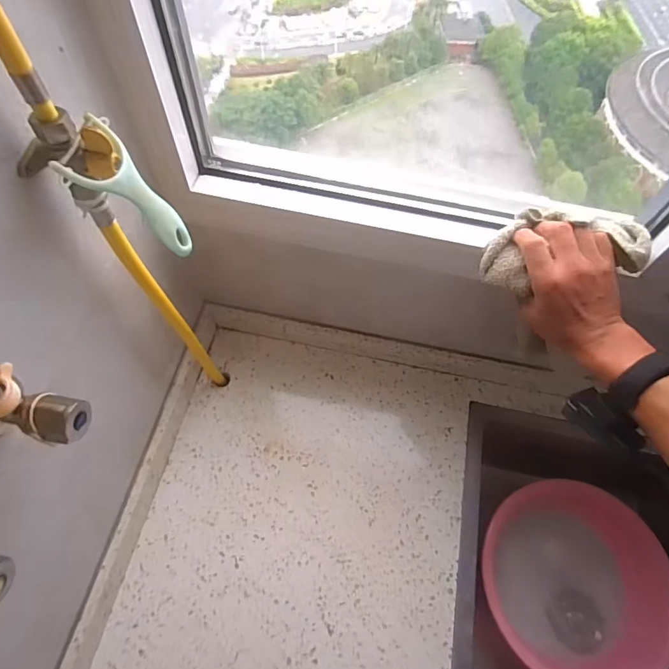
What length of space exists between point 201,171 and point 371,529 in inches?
20.64

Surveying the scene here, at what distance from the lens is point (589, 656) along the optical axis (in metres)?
0.681

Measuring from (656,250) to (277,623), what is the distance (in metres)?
0.628

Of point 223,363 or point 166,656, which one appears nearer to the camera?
point 166,656

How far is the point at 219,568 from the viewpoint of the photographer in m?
0.585

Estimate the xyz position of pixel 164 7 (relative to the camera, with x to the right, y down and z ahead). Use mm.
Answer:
(-149, -288, 403)

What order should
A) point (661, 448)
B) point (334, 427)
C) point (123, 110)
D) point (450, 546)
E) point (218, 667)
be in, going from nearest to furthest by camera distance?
point (661, 448) → point (123, 110) → point (218, 667) → point (450, 546) → point (334, 427)

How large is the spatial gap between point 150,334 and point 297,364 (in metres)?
0.245

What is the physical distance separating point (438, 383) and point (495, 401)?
0.328 feet

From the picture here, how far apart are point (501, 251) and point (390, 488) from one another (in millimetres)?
372

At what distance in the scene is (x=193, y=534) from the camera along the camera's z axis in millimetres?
606

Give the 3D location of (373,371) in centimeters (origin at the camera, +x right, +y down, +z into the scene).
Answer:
(6.5, 6.2, 74.2)

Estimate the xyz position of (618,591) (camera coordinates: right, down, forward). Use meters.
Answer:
(0.464, 0.420, 0.702)

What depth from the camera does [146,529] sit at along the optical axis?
1.988 ft

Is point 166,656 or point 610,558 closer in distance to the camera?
point 166,656

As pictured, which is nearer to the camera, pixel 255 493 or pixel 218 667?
pixel 218 667

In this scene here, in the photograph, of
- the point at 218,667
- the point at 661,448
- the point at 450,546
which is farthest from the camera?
the point at 450,546

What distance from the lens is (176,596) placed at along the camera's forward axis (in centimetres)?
56.9

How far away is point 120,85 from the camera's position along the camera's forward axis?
1.384ft

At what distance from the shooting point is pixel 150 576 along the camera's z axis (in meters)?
0.579

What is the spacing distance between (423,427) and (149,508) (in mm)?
421

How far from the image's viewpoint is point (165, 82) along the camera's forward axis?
43.4cm

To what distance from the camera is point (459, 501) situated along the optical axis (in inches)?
25.39
